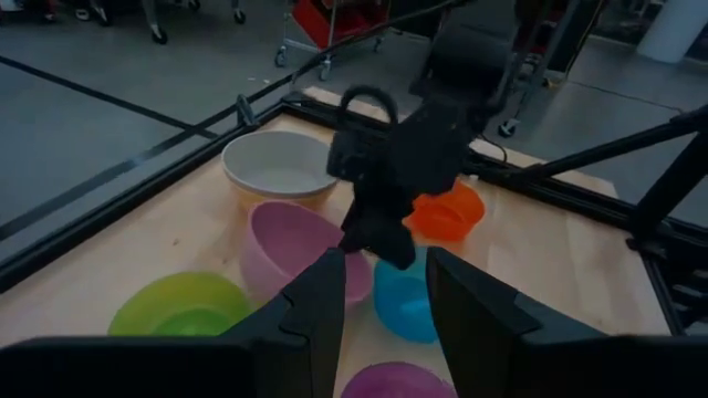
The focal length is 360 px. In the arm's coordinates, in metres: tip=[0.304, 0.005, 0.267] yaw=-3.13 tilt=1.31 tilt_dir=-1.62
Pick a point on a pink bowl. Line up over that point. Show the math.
Pink bowl: at (392, 379)
Going straight down, the gripper lands: below the picture
Gap right in the picture ~ 0.070 m
Gap up in the picture ~ 0.093 m
Picture right, in the arm's axes = (cos(yaw), sin(yaw)) = (cos(-3.13), sin(-3.13)) = (-1.000, -0.012)
Picture up, in the arm's axes = (-sin(yaw), cos(yaw)) = (0.012, -1.000)
Move = gap right * picture right + gap up * picture up = 0.070 * (-1.000, -0.012) + 0.093 * (0.012, -1.000) = (-0.069, -0.094) m
New position = tip + move = (0.304, 0.005) + (-0.069, -0.094) = (0.235, -0.089) m
Length of the move = sqrt((-0.069)**2 + (-0.094)**2) = 0.117 m
Lined up already (within 0.02 m)? 0.117 >= 0.02, so no
